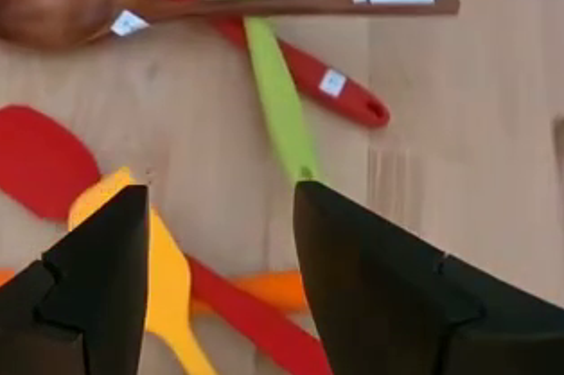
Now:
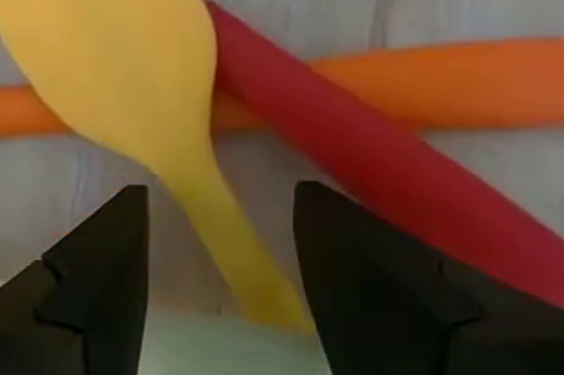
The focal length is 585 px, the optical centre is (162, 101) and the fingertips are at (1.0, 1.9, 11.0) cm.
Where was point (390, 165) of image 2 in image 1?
[272, 329]
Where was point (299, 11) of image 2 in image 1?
[226, 255]
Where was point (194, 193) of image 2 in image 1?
[184, 348]
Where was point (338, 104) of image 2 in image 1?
[247, 301]
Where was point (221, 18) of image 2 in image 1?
[191, 261]
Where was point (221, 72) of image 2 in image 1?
[193, 288]
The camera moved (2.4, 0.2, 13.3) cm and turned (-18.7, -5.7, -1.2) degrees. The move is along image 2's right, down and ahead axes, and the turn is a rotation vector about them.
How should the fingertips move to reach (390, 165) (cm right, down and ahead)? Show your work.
In image 1: (272, 329)
Lens distortion: small
Without the rotation = (272, 329) rotated by (18.7, 5.7, 1.2) degrees = (322, 133)
Parallax in x = 322 - 390 = -68 px
Pixels from centre = 322 - 162 = 160 px
Depth = (focal length * move right - pixels from centre * move ahead) / parallax = (585 * 2.4 - 160 * 13.3) / (-68) = (1404 - 2128) / (-68) = -724 / (-68) = 10.6 cm
Right of the camera = (x - centre x) * depth / focal length = (390 - 162) * 10.6 / 585 = 4.1 cm
Down from the camera = (y - centre y) * depth / focal length = (165 - 101) * 10.6 / 585 = 1.2 cm
Offset = (right, down, depth) - fingertips = (4.1, 1.2, 10.6) - (1.0, 1.9, 11.0) = (3.1, -0.7, -0.4) cm
Between the fingers? maybe
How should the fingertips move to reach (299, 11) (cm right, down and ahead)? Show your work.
In image 1: (226, 255)
Lens distortion: small
Without the rotation = (226, 255) rotated by (18.7, 5.7, 1.2) degrees = (282, 63)
Parallax in y = 63 - 11 = 52 px
Pixels from centre = 63 - 101 = -38 px
Depth = (focal length * move down - pixels from centre * move ahead) / parallax = (585 * 0.2 - (-38) * 13.3) / 52 = (117 - (-505.4)) / 52 = 622.4 / 52 = 12.0 cm
Right of the camera = (x - centre x) * depth / focal length = (299 - 162) * 12.0 / 585 = 2.8 cm
Down from the camera = (y - centre y) * depth / focal length = (11 - 101) * 12.0 / 585 = -1.8 cm
Offset = (right, down, depth) - fingertips = (2.8, -1.8, 12.0) - (1.0, 1.9, 11.0) = (1.8, -3.7, 1.0) cm
Between the fingers? no
